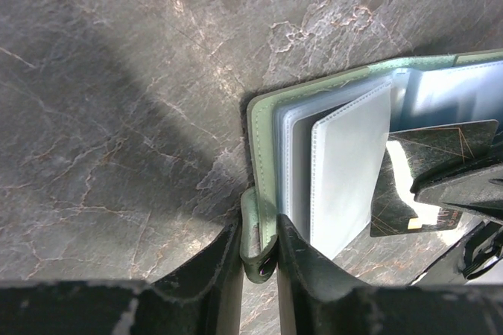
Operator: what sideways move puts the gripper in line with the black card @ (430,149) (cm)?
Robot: About 9 centimeters right.
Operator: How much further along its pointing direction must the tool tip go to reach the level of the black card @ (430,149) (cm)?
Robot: Still 3 centimeters.
